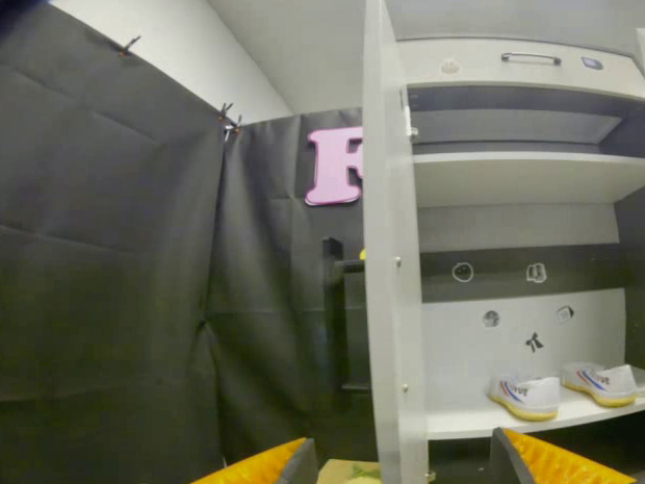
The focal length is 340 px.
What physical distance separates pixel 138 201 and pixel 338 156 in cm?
73.7

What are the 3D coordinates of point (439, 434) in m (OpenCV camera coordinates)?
(0.168, 0.343, 0.415)

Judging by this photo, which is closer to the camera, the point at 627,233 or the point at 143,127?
the point at 627,233

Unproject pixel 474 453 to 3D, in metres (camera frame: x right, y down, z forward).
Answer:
(0.302, 0.520, 0.524)

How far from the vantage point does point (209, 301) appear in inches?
45.76

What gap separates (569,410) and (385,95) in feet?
1.893

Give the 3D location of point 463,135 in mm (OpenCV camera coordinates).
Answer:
(317, -294, 699)

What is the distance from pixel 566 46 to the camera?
1.463 feet

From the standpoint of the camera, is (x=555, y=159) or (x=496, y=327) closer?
(x=555, y=159)

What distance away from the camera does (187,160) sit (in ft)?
3.766

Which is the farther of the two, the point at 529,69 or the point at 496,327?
the point at 496,327

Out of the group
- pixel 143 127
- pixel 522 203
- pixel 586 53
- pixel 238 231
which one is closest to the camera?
pixel 586 53

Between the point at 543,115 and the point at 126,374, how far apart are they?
123.5 cm

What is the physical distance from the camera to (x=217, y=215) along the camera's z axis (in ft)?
4.196

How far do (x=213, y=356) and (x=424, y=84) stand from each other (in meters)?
1.123

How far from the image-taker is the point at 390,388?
0.187m

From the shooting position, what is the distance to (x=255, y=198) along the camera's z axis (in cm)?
126.7

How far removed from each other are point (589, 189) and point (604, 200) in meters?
0.115

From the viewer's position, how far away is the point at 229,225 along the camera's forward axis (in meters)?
1.254

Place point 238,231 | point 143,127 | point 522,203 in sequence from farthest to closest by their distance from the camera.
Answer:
point 238,231
point 143,127
point 522,203

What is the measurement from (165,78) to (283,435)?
1509 mm

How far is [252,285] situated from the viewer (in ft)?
3.773

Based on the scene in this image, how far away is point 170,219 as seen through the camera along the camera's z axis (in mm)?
1032
